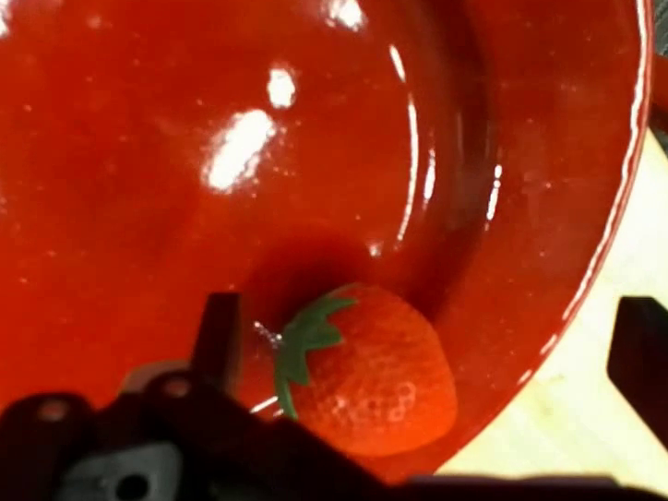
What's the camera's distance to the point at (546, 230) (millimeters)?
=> I'd estimate 182 millimeters.
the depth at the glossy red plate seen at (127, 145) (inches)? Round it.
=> About 6 inches.
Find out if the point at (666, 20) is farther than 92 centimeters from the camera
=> Yes
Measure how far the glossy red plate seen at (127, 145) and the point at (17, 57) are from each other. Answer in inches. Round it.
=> It's about 1 inch.
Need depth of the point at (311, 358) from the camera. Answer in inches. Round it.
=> I'd estimate 7 inches.
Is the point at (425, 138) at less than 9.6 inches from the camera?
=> Yes
